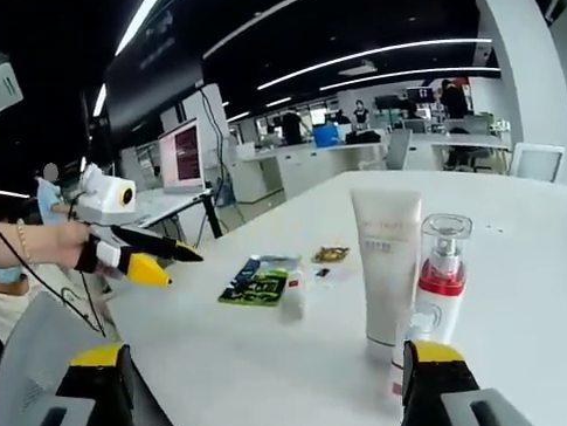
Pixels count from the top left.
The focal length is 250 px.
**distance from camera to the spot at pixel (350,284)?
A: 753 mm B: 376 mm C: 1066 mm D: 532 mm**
B: 376 mm

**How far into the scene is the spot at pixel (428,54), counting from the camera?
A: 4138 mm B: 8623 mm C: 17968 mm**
A: 4138 mm

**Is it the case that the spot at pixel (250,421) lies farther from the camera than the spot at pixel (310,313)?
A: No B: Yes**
A: No

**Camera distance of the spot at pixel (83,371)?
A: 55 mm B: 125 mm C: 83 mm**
A: 55 mm

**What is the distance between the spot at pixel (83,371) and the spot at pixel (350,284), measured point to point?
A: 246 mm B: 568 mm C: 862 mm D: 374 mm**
D: 374 mm

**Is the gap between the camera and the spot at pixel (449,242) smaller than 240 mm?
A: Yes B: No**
A: Yes

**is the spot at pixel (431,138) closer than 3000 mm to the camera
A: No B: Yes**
B: Yes

